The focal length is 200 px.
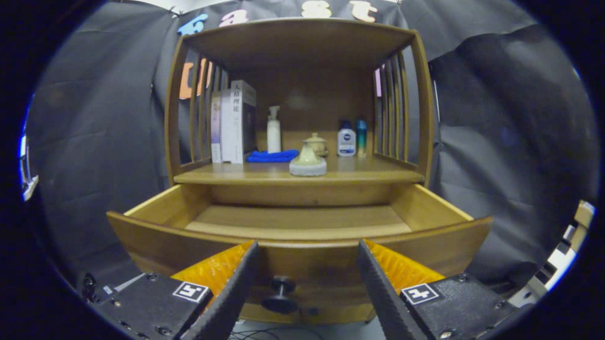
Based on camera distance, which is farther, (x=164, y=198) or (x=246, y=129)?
(x=246, y=129)

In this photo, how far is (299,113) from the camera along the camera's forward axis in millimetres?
704

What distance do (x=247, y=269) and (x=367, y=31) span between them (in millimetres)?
548

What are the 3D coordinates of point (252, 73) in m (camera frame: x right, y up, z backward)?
(-0.202, 0.436, -0.666)

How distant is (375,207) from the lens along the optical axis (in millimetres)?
489

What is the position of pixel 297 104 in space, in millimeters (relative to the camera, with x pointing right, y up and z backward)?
(-19, 282, -696)

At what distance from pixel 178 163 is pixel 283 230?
0.995ft

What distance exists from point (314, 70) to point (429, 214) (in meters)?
0.674

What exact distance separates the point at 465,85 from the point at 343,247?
110.3 centimetres

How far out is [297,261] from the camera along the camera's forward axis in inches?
6.02

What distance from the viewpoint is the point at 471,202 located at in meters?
0.648

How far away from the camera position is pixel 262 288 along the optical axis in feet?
0.526

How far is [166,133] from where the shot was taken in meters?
0.349

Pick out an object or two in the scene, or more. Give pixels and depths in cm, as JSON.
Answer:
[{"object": "drawer", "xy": [299, 222], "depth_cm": 43.6}, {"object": "blue cloth", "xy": [273, 156], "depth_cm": 60.6}, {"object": "countertop", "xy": [369, 176], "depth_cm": 38.0}, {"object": "lidded jar", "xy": [317, 144], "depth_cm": 66.1}]

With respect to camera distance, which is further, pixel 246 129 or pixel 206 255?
pixel 246 129

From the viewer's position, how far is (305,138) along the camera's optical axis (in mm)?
724

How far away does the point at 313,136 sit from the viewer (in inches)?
26.95

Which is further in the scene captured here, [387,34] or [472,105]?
[472,105]
